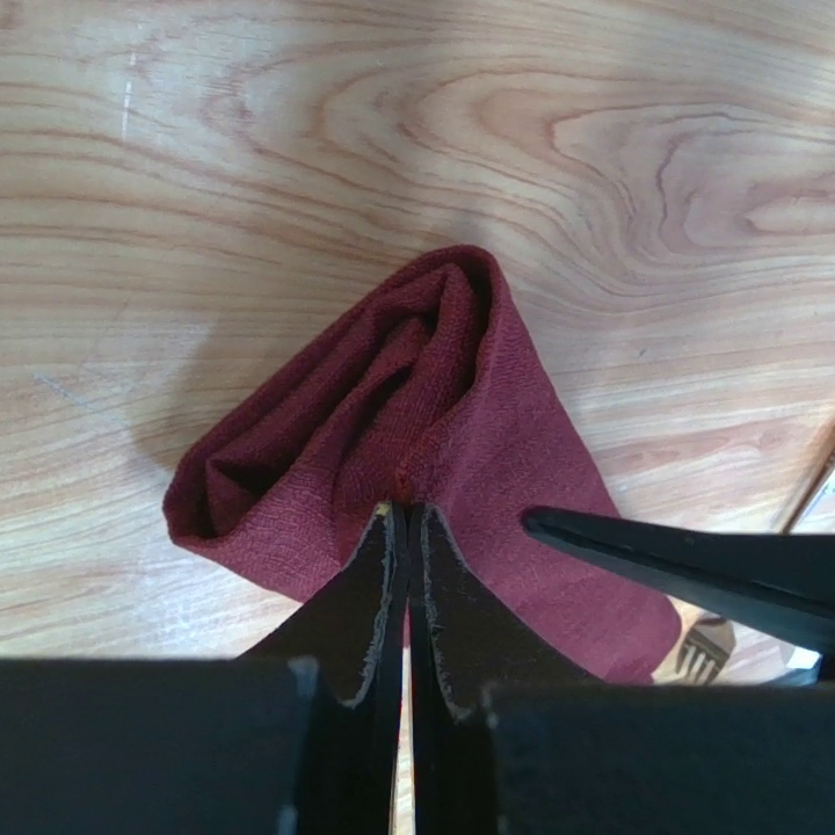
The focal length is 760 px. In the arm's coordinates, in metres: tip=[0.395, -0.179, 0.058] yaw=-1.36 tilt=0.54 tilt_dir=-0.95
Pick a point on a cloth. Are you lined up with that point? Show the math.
Cloth: pixel (409, 413)
Going straight down, the gripper lands at: (367, 464)
Offset right in the image ≈ 0.012 m
Offset up in the image ≈ 0.008 m
Image right, in the arm's axes = (cos(yaw), sin(yaw)) = (cos(-1.36), sin(-1.36)) = (0.209, -0.978)
Image up, in the arm's axes = (-sin(yaw), cos(yaw)) = (0.978, 0.209)
Move = offset right × image right + offset up × image up = 0.012 × (0.209, -0.978) + 0.008 × (0.978, 0.209) = (0.010, -0.010) m
New position = tip + move = (0.395, -0.179) + (0.010, -0.010) = (0.405, -0.189) m
Length of the move = √(0.010² + (-0.010)²) = 0.014 m
Lined up (within 0.02 m)? 0.014 < 0.02, so yes
